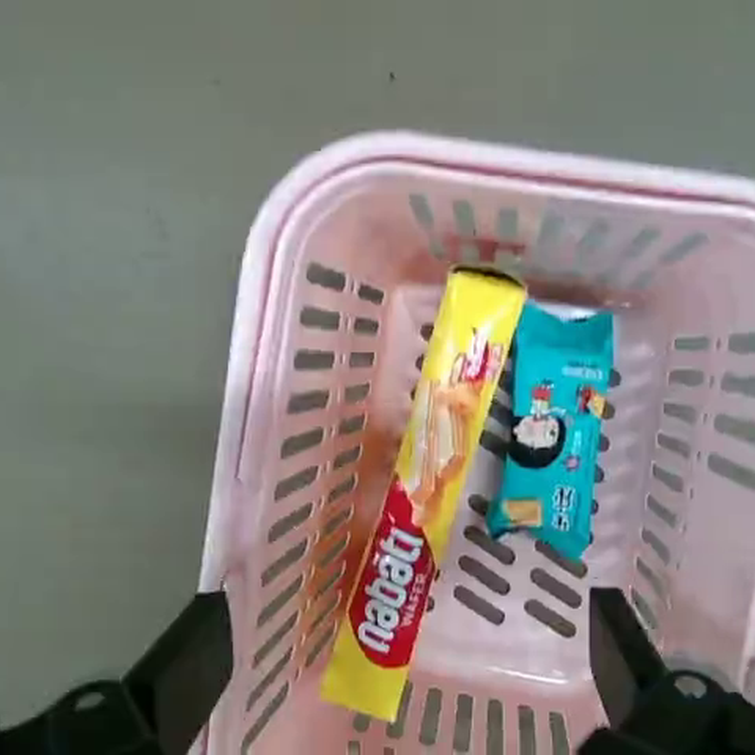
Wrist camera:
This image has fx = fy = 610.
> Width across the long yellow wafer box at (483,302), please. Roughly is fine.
3 cm
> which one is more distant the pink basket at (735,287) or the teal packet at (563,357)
the teal packet
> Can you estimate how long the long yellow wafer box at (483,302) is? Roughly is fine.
20 cm
